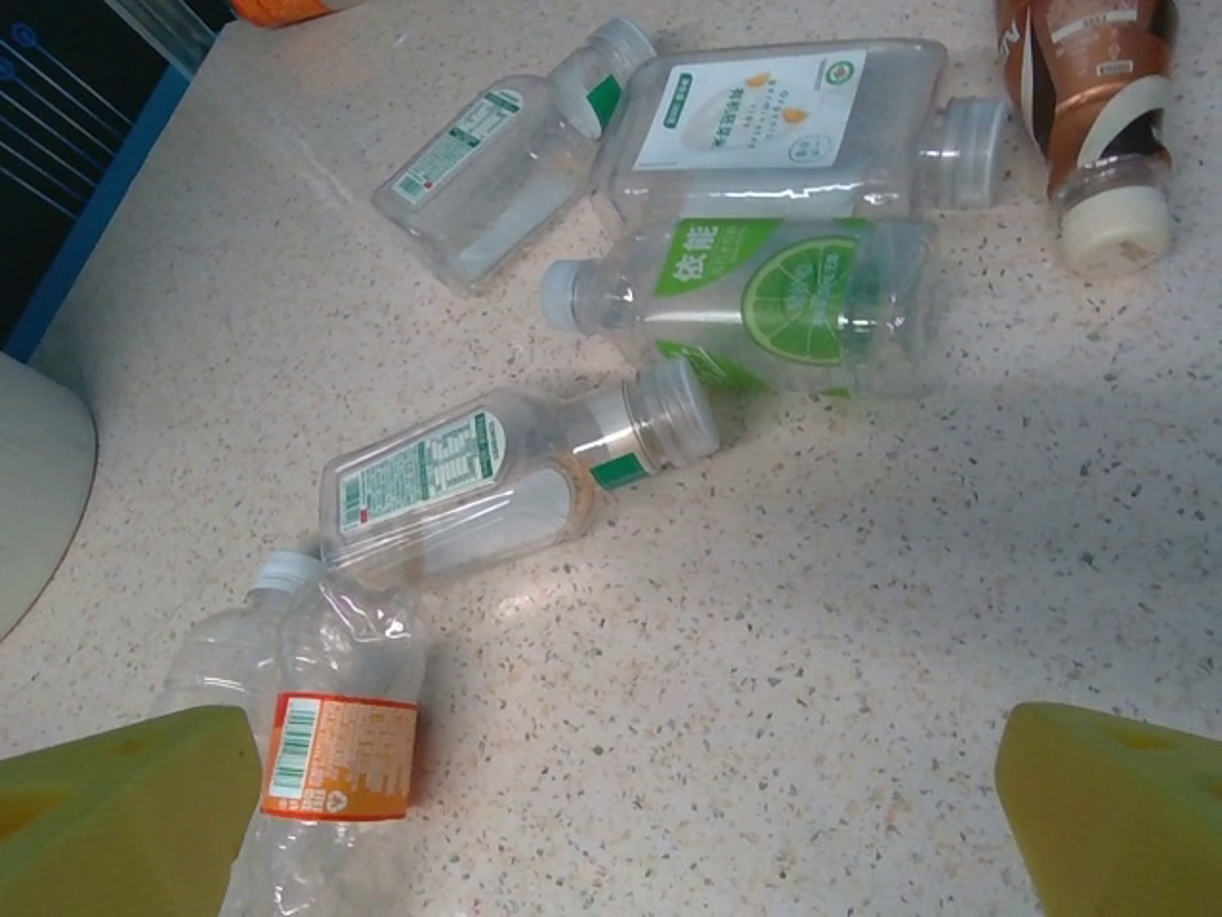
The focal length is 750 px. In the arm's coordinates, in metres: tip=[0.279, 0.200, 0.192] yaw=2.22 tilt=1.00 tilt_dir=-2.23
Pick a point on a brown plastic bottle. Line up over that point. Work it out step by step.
Brown plastic bottle: pixel (1089, 62)
Where the gripper would land: (836, 812)
Gap right in the image ≈ 0.130 m
Gap up in the image ≈ 0.235 m
Image right, in the arm's axes = (cos(yaw), sin(yaw)) = (cos(2.22), sin(2.22)) = (-0.605, 0.797)
Image up, in the arm's axes = (-sin(yaw), cos(yaw)) = (-0.797, -0.605)
Move = gap right · image right + gap up · image up = 0.130 · (-0.605, 0.797) + 0.235 · (-0.797, -0.605) = (-0.266, -0.039) m
New position = tip + move = (0.279, 0.200) + (-0.266, -0.039) = (0.013, 0.161) m
Length of the move = √((-0.266)² + (-0.039)²) = 0.269 m
Lined up before the move (within 0.02 m)? 0.269 ≥ 0.02, so no
